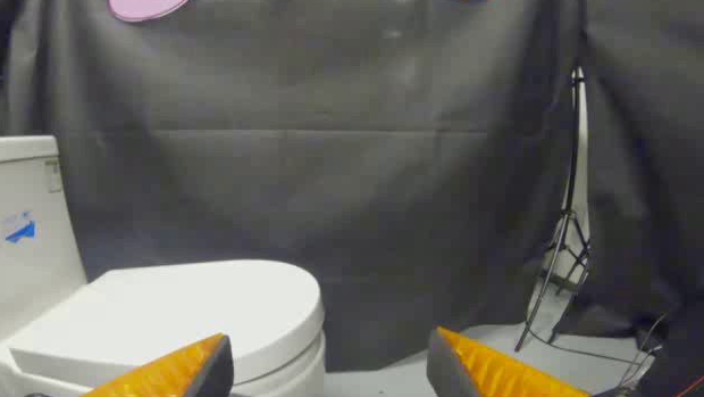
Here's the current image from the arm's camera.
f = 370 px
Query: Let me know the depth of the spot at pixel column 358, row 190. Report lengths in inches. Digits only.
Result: 32.4
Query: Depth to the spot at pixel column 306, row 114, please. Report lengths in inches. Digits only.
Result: 31.3
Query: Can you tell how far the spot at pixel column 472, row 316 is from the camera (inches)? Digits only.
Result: 39.4
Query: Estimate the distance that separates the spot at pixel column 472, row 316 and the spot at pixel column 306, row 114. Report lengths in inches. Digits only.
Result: 31.0
